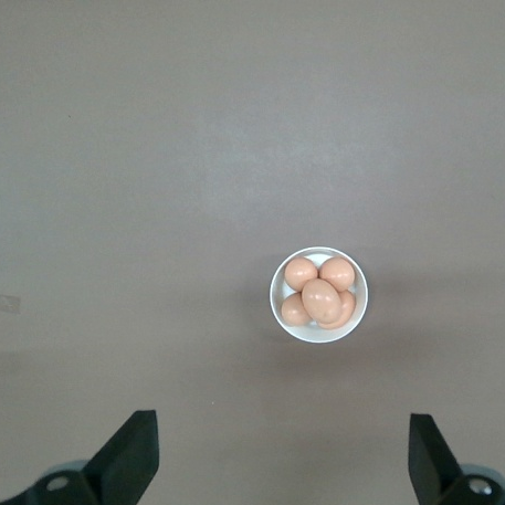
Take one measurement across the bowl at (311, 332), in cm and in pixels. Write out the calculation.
Actual size ~ 12.1 cm
Edge pixels: (270, 295), (367, 295)
Size in the image = 367 - 270 = 97 px
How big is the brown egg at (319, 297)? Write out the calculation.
Actual size ~ 5.7 cm
Edge pixels: (311, 280), (332, 322)
Size in the image = sqrt((332 - 311)**2 + (322 - 280)**2) = 47 px
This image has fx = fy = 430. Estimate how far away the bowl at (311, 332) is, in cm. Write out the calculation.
Depth = focal length * actual size / size in the image = 430 * 12.1 / 97 = 53.6 cm
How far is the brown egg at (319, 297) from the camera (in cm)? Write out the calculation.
Depth = focal length * actual size / size in the image = 430 * 5.7 / 47 = 52.1 cm
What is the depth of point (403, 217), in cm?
55.8
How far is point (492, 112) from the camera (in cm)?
54.2
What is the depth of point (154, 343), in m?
0.576
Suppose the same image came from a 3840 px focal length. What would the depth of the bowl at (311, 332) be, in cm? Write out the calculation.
Depth = focal length * actual size / size in the image = 3840 * 12.1 / 97 = 479.0 cm
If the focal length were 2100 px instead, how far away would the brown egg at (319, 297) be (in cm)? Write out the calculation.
Depth = focal length * actual size / size in the image = 2100 * 5.7 / 47 = 254.7 cm
